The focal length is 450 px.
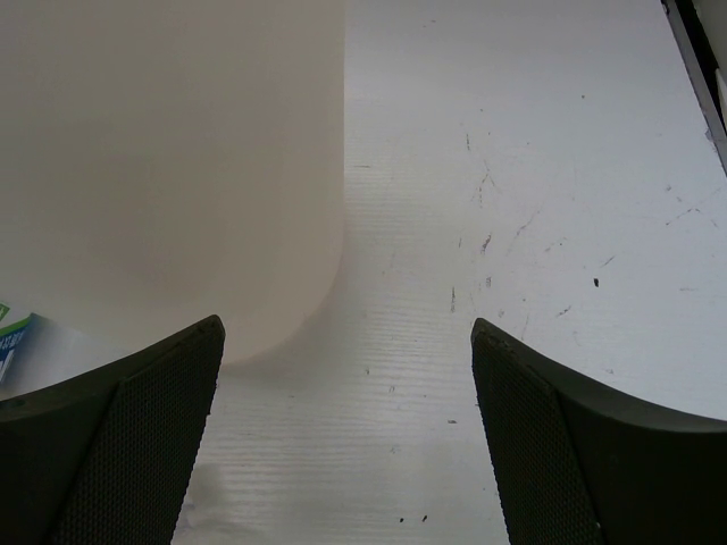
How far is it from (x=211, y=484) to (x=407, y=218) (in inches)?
7.33

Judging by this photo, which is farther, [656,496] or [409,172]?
[409,172]

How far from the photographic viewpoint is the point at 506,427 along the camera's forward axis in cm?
11.0

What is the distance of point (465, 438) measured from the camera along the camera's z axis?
229 mm

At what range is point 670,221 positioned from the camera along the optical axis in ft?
0.917

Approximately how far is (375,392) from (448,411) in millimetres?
40

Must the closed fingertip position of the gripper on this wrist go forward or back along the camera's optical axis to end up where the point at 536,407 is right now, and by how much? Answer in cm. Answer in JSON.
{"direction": "back", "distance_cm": 5.9}

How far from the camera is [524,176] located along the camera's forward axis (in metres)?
0.295

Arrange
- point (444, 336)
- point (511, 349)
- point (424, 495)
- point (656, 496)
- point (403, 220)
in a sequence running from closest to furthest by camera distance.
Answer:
point (656, 496), point (511, 349), point (424, 495), point (444, 336), point (403, 220)

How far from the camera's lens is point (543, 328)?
0.252 m

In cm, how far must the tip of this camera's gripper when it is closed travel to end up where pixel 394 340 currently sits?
10.6

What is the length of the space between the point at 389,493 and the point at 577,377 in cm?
15.5

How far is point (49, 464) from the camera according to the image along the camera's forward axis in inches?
2.69

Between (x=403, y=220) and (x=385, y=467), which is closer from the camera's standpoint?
(x=385, y=467)

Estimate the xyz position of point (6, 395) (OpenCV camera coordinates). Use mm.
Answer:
(-197, 64, 242)

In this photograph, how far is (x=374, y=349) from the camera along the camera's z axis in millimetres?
249

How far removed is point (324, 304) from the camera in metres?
0.259

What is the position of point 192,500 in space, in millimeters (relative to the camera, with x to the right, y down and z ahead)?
(-85, 110, 219)

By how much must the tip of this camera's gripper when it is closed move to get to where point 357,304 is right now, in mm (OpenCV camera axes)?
(2, -2, 111)

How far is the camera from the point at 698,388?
23.7 cm

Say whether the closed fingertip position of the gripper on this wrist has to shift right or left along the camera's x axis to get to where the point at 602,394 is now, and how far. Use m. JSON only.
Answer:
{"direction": "right", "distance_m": 0.052}

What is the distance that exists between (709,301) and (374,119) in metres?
0.240

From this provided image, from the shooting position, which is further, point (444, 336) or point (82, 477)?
point (444, 336)

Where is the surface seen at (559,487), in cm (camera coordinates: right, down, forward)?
(3.6, 3.8, 8.0)

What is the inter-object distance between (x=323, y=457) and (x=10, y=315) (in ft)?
0.617

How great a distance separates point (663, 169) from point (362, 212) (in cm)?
20.5

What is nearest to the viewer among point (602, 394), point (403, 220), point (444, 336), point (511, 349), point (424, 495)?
point (602, 394)
